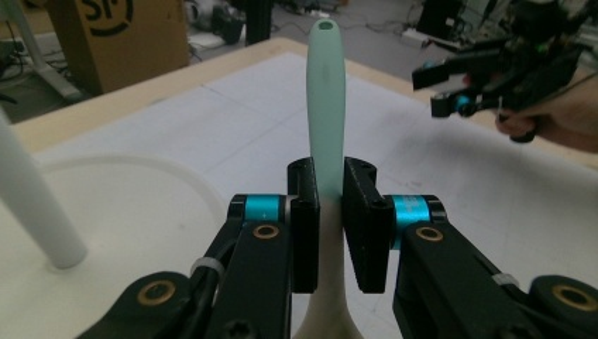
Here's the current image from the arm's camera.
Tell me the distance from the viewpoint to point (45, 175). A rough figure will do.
about 24 centimeters
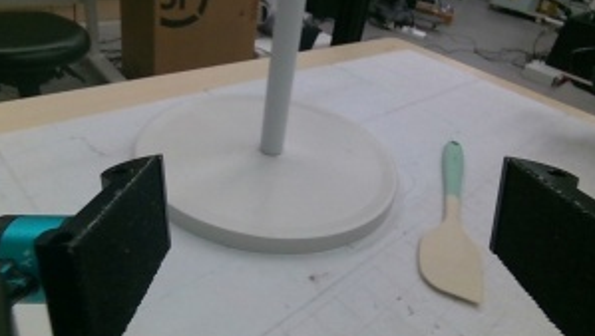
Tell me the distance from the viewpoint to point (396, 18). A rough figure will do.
about 341 centimeters
